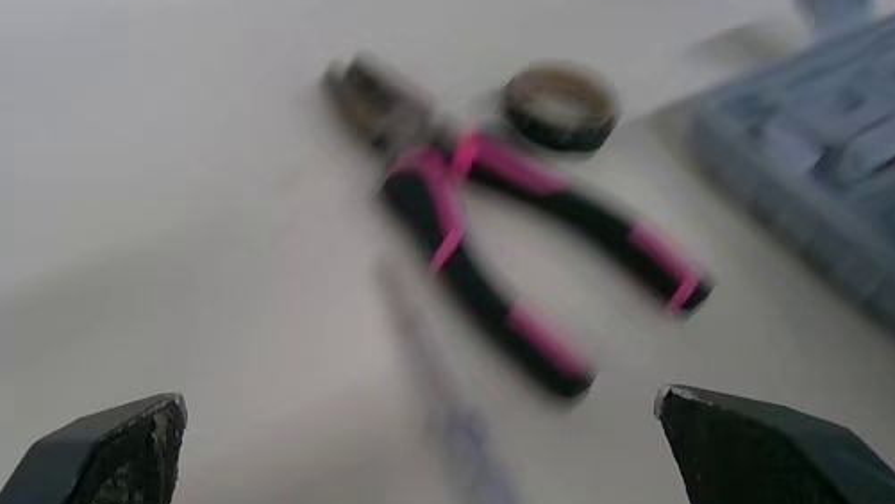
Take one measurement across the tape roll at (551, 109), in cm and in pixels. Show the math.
Actual size ≈ 4.3 cm
Endpoints: (502, 109), (617, 109)
Size in pixels = 617 - 502 = 115 px
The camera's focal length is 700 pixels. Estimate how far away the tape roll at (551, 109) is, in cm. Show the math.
Distance = focal length × actual size / size in pixels = 700 × 4.3 / 115 = 26.2 cm
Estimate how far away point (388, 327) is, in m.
0.201
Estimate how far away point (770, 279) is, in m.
0.223
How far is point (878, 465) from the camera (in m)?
0.069
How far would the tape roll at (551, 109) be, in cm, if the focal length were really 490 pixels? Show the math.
Distance = focal length × actual size / size in pixels = 490 × 4.3 / 115 = 18.3 cm
